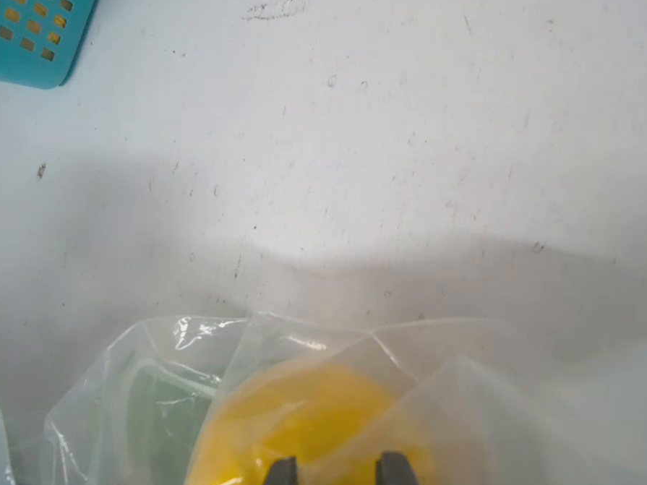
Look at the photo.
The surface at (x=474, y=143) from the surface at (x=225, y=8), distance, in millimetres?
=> Looks like 139 mm.
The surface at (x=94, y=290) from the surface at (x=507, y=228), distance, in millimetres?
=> Looks like 191 mm.
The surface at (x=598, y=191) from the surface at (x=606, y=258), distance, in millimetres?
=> Looks like 16 mm.
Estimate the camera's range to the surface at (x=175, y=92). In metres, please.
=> Looks like 0.228 m.
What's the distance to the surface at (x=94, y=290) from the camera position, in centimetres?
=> Close to 23.4 cm.
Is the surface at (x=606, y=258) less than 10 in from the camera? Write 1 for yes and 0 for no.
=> 1
